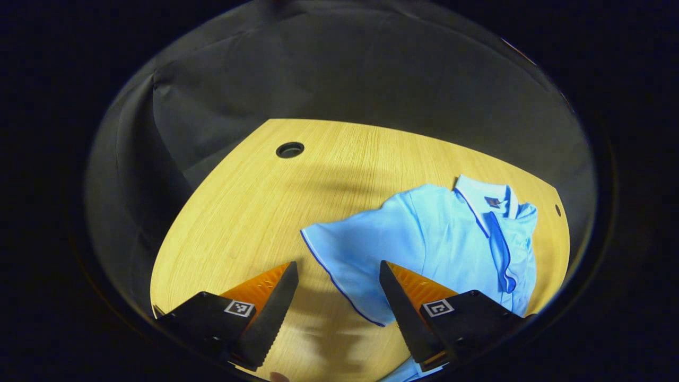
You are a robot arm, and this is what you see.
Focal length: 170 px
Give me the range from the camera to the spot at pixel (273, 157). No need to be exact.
approximately 30 cm

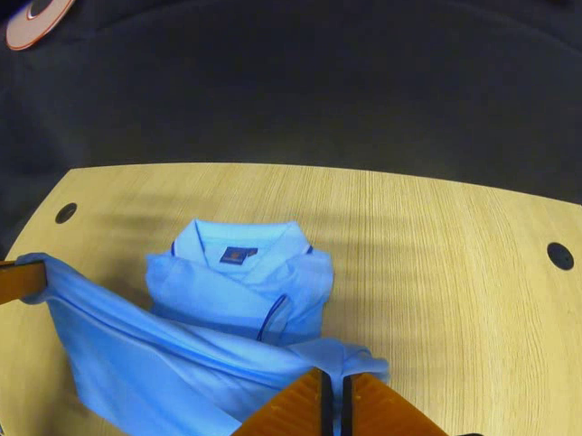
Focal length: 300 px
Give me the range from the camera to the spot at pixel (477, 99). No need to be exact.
approximately 29 cm

